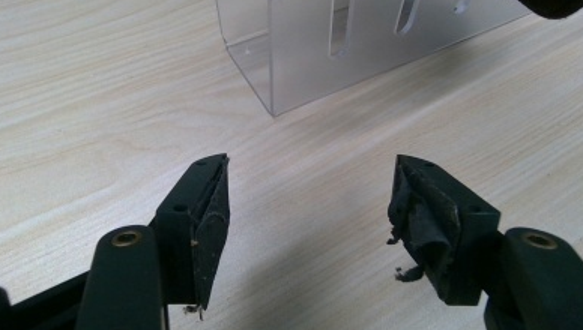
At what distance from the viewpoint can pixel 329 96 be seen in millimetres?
186

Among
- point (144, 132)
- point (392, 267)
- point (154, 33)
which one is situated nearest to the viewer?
point (392, 267)

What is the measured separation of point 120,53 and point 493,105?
222 mm

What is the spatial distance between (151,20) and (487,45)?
0.727 feet

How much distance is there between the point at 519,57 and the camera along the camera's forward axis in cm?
20.4

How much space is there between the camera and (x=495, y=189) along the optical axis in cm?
15.7

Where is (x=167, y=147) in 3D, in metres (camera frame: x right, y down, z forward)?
(-0.063, -0.009, 0.163)

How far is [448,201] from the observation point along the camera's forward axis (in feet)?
0.250

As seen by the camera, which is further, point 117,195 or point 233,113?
point 233,113

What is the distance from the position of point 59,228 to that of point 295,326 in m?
0.109

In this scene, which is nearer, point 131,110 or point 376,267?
point 376,267

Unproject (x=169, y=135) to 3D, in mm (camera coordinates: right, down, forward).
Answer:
(-64, -15, 167)

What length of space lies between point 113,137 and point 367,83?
143mm

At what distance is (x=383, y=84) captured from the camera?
0.191m

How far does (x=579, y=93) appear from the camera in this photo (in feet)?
0.617

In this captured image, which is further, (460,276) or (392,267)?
(392,267)

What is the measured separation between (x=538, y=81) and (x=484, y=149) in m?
0.067

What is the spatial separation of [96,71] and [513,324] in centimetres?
22.0

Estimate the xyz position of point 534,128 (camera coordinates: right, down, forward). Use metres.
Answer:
(0.129, -0.020, 0.175)

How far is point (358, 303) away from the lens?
128mm

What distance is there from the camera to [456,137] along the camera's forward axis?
0.172 meters

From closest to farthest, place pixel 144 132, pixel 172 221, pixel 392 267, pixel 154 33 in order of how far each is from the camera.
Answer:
pixel 172 221
pixel 392 267
pixel 144 132
pixel 154 33

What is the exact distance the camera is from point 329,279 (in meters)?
0.133
